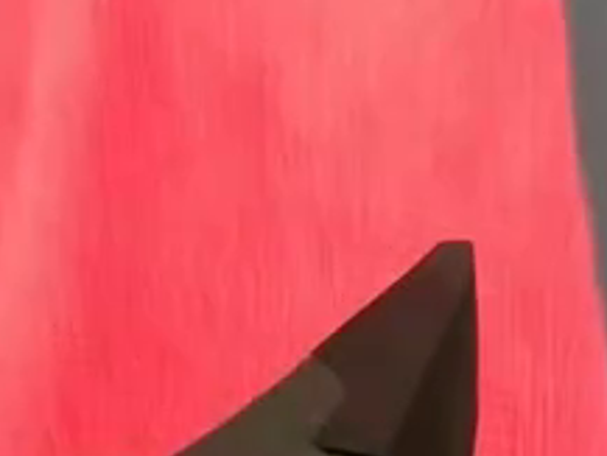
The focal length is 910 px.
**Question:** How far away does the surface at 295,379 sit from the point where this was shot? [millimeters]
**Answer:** About 75 mm

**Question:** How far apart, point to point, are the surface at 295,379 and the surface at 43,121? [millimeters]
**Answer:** About 141 mm

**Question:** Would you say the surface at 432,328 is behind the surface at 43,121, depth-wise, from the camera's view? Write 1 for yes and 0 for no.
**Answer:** 0

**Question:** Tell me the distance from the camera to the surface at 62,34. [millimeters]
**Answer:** About 211 mm

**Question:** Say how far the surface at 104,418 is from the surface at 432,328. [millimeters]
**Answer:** About 108 mm

